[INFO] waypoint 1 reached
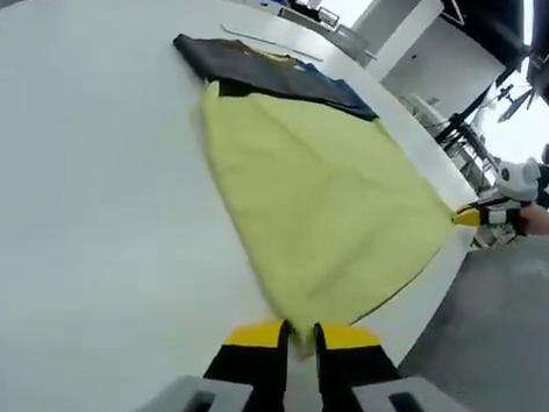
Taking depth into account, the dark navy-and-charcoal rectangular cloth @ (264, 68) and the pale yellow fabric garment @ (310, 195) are 237 millimetres apart.
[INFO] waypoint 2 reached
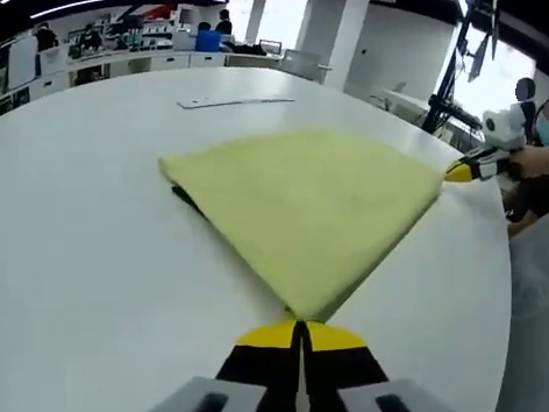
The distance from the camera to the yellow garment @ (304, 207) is 210 millimetres.
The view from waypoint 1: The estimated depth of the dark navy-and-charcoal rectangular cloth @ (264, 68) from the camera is 321 millimetres.
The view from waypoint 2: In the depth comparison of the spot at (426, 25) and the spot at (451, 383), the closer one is the spot at (451, 383).
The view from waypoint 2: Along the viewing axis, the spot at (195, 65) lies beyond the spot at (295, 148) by 1684 millimetres.
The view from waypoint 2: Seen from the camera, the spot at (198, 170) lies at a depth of 240 millimetres.
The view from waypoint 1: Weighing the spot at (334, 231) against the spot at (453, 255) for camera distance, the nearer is the spot at (334, 231).
